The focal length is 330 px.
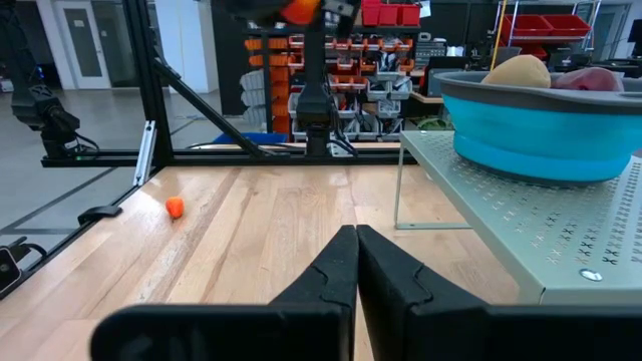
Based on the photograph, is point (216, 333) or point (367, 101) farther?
point (367, 101)

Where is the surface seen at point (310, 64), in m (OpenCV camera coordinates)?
(-0.026, -0.251, 0.683)

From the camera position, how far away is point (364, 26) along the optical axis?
2.170 meters

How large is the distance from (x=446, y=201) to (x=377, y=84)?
73.84 inches

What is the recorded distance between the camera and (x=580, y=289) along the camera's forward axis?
154mm

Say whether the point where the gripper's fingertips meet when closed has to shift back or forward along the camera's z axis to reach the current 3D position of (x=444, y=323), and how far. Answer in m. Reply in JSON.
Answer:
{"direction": "back", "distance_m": 0.065}

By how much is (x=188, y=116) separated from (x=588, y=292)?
4703 mm

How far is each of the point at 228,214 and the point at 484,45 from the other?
5.003m

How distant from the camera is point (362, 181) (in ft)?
2.231

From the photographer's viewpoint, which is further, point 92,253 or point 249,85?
point 249,85

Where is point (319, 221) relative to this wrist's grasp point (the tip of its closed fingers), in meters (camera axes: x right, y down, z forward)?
(-0.016, 0.043, 0.415)

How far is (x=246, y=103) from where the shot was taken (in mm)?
2829

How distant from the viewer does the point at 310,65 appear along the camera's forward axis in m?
0.684

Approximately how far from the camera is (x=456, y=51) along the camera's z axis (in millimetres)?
4496

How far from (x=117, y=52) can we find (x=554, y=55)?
20.892 feet

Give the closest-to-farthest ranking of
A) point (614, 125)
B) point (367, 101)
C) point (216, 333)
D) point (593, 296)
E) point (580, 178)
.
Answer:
1. point (216, 333)
2. point (593, 296)
3. point (614, 125)
4. point (580, 178)
5. point (367, 101)

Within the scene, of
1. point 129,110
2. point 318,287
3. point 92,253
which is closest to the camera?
point 318,287

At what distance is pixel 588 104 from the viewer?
0.642 ft

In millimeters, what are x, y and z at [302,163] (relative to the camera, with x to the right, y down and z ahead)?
(-47, -45, 762)

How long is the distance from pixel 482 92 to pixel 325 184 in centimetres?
43.8

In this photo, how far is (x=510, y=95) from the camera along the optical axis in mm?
230

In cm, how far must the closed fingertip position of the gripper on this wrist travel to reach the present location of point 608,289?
13.8

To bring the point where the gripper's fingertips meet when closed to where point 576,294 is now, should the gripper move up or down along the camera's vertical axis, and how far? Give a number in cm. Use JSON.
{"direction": "down", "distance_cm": 3.5}

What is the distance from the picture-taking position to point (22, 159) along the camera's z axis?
3.181 meters

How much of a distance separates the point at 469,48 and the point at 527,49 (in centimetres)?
82.6

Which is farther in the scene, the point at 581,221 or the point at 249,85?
the point at 249,85

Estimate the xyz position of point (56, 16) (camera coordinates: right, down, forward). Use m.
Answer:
(-3.850, -2.415, 4.640)
